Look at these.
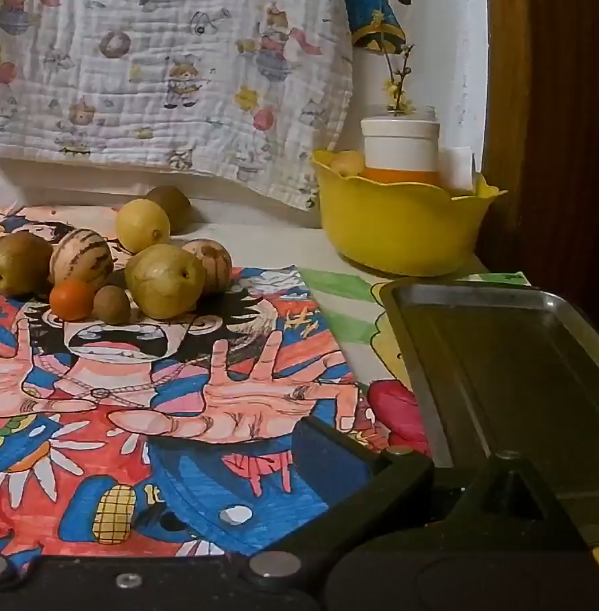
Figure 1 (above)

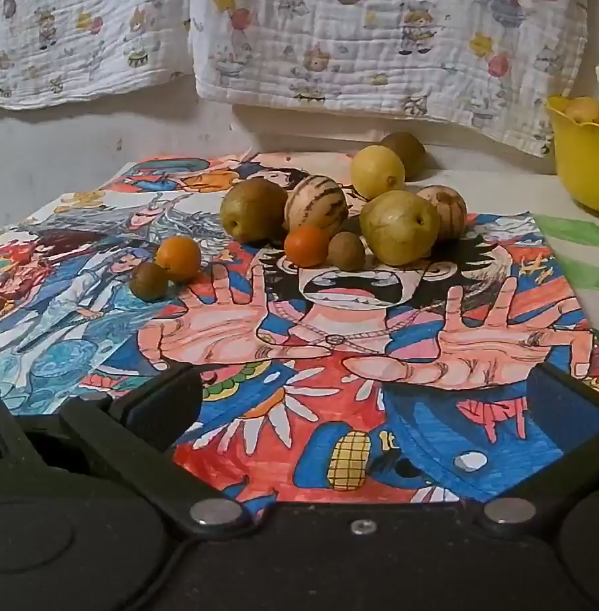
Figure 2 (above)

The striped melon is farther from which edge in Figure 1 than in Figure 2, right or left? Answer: right
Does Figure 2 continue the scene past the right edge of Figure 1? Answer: no
